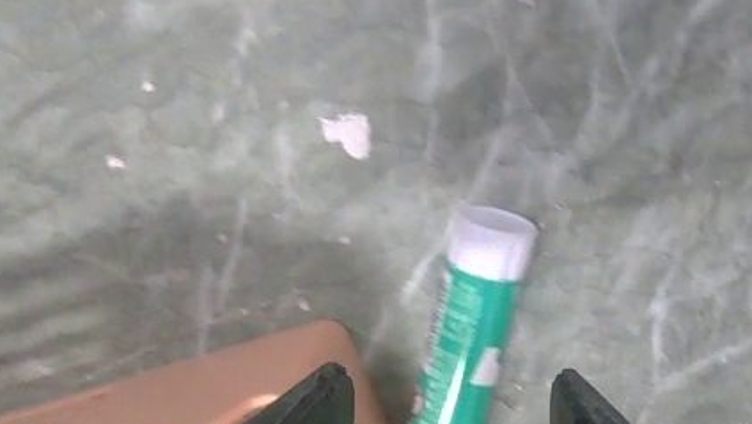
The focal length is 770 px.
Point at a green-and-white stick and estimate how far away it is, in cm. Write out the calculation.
Location: (463, 353)
Edge pixels: (430, 352), (500, 371)
Apparent size = √((500 - 430)² + (371 - 352)²) = 73 px
Real size ≈ 1.8 cm
Depth = focal length · real size / apparent size = 770 · 1.8 / 73 = 19.0 cm
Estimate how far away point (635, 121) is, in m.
0.181
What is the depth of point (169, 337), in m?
0.216
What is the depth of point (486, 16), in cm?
17.7
